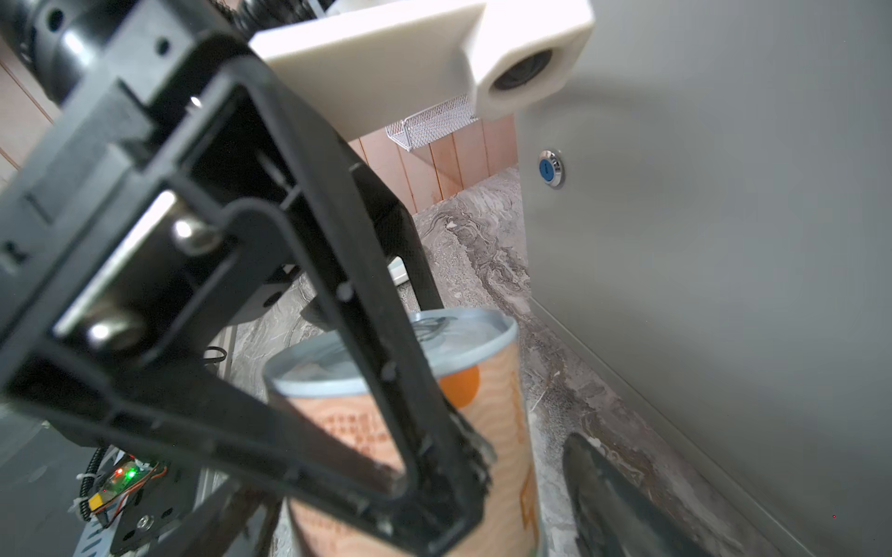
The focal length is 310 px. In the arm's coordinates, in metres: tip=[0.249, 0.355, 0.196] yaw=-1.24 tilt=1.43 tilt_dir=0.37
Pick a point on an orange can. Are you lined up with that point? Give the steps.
Orange can: pixel (314, 379)
Going straight down, the gripper lands at: (420, 449)
Gap right in the picture ≈ -0.011 m
Gap up in the picture ≈ -0.006 m (measured parallel to the ground, though from here the point appears above the landing spot)
Picture right, in the arm's axes = (cos(yaw), sin(yaw)) = (cos(-1.24), sin(-1.24)) = (0.325, -0.946)
Picture up, in the arm's axes = (-sin(yaw), cos(yaw)) = (0.946, 0.325)
Move = gap right · picture right + gap up · picture up = -0.011 · (0.325, -0.946) + (-0.006) · (0.946, 0.325) = (-0.009, 0.008) m
Goal = tip + move = (0.249, 0.355) + (-0.009, 0.008) = (0.240, 0.363) m
Distance to move = √((-0.009)² + 0.008²) = 0.012 m
Lined up (within 0.02 m)? 0.012 < 0.02, so yes
